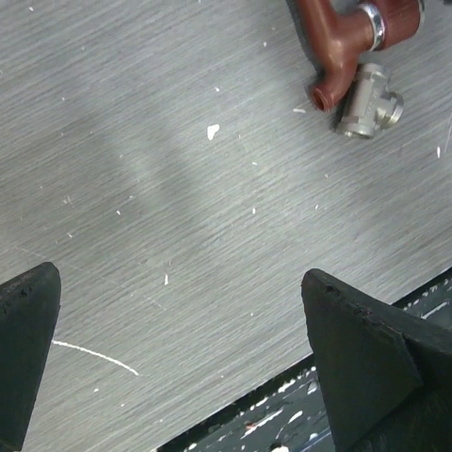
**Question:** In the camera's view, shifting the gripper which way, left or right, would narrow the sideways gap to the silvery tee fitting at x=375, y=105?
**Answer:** right

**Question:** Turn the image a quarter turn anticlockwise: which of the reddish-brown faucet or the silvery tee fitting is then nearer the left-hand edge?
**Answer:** the reddish-brown faucet

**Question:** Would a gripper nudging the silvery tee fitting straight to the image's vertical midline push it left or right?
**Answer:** left

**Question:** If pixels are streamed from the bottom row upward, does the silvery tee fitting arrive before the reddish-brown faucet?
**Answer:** yes

